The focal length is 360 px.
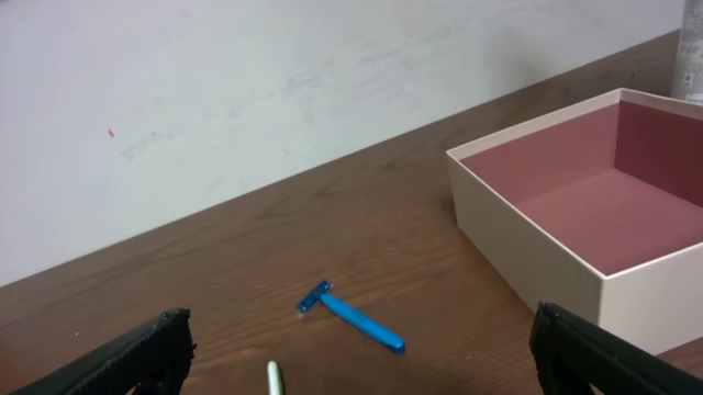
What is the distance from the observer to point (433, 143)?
0.579 meters

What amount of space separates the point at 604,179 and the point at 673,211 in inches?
2.86

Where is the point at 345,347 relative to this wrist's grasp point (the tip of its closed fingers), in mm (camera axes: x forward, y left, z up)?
(201, 6, -91)

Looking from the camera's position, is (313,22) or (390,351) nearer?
(390,351)

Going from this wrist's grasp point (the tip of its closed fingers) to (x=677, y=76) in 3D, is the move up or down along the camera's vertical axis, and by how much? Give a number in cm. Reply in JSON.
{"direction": "up", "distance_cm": 15.5}

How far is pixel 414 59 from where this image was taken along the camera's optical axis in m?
0.590

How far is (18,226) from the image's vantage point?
1.788ft

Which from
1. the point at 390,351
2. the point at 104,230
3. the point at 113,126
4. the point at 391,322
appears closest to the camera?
the point at 390,351

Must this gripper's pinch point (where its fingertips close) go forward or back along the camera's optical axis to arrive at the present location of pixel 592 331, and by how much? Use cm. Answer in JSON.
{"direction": "back", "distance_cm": 2.1}

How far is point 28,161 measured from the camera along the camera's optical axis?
1.678 ft

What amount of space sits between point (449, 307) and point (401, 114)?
1.326ft

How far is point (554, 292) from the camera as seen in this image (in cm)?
23.3

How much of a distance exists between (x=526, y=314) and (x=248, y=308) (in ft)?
0.858

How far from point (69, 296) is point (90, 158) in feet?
0.659

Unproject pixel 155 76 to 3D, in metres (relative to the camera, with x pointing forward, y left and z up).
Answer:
(0.506, 0.283, 0.174)

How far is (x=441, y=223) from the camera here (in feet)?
1.313

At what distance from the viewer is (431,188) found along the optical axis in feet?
1.529

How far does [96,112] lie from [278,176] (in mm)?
278

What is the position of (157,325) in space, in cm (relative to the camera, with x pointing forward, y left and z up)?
(8.1, 4.5, -2.9)

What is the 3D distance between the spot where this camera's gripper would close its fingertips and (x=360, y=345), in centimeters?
21.8

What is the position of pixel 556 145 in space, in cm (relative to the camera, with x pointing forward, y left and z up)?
(36.9, -21.1, 5.5)

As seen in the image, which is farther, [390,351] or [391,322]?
[391,322]

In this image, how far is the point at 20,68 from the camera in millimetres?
464

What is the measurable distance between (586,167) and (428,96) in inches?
12.08

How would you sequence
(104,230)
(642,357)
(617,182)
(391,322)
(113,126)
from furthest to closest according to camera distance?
(104,230) > (113,126) > (617,182) > (391,322) > (642,357)

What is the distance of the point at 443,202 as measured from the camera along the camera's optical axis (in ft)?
1.417

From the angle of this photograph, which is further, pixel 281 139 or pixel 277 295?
pixel 281 139
